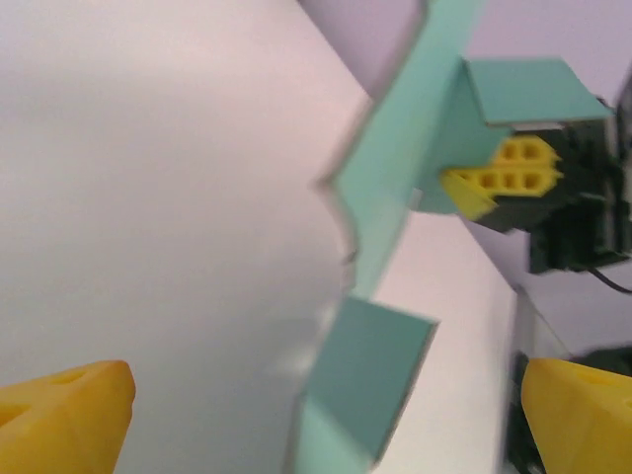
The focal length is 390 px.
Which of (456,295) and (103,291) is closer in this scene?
(103,291)

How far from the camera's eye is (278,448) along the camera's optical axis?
24.7 cm

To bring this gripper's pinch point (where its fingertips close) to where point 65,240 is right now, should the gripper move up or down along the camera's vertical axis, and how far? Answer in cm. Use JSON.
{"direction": "up", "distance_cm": 3.3}

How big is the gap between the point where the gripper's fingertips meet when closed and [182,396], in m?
0.163

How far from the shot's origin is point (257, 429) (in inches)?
9.64

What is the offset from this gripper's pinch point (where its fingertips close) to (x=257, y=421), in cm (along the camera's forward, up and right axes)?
(15.5, -8.4, -3.8)

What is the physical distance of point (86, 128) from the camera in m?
0.272

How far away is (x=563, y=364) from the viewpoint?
0.270 feet

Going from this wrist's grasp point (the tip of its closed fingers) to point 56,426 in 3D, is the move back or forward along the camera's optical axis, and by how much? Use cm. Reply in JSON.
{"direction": "back", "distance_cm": 2.4}

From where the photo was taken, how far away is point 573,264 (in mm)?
234

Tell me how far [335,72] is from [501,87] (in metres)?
0.587

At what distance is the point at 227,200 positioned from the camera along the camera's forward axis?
0.332 meters

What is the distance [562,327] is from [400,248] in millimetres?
482

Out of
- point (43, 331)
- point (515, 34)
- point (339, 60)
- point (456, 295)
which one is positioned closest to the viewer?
point (43, 331)

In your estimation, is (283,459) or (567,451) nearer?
(567,451)

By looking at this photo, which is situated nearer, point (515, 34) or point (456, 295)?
point (456, 295)

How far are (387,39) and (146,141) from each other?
56.7cm

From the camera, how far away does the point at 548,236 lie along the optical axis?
241 millimetres

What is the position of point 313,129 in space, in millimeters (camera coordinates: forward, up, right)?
(510, 141, 1)

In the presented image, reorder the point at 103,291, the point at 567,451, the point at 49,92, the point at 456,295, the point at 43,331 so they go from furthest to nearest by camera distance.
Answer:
the point at 456,295, the point at 49,92, the point at 103,291, the point at 43,331, the point at 567,451

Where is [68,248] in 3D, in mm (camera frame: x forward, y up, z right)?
(223, -7, -142)

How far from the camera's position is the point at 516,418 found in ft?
1.537

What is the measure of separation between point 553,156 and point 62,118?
31.2cm

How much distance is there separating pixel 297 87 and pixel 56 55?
316 mm

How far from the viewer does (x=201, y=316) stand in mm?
259

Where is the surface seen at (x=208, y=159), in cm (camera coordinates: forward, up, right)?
(34.3, 6.9, -9.2)

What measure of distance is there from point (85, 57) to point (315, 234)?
24.8 centimetres
